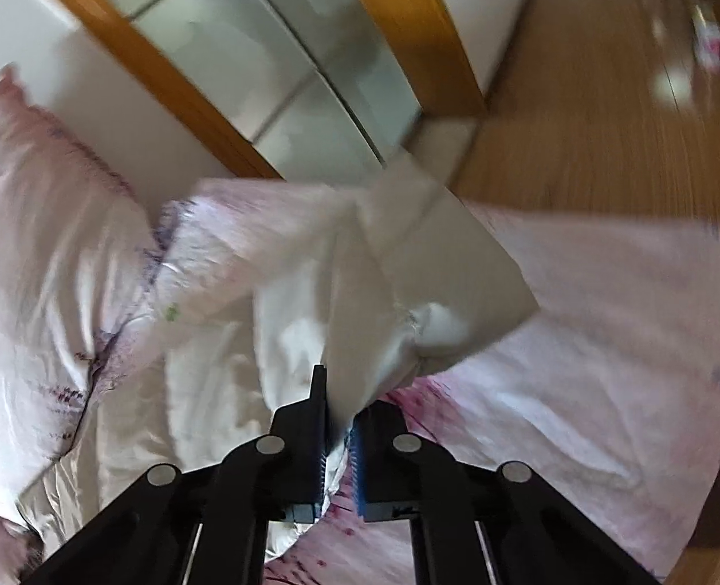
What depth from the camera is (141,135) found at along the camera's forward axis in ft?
1.226

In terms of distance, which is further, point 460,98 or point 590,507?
point 460,98

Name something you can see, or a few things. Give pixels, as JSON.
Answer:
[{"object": "wood-framed glass panel", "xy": [283, 47]}]

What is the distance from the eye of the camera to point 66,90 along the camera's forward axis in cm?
26.3

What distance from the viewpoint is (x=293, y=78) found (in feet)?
2.898

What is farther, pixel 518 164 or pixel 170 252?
pixel 518 164

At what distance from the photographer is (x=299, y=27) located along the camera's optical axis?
33.49 inches

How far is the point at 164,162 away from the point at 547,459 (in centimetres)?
51.3

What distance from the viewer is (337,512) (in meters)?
0.144

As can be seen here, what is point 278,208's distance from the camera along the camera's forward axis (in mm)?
288

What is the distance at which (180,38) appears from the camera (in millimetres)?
601

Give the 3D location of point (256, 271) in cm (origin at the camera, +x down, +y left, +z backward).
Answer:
(-1.6, 7.9, -26.1)

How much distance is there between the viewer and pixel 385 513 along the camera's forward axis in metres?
0.070

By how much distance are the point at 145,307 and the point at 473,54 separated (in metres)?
1.352

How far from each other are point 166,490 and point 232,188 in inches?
13.33

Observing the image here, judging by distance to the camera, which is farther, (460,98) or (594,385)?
(460,98)

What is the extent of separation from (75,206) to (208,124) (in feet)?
0.882

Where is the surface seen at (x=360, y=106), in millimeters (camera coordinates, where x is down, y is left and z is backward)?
(-643, -9, -1104)
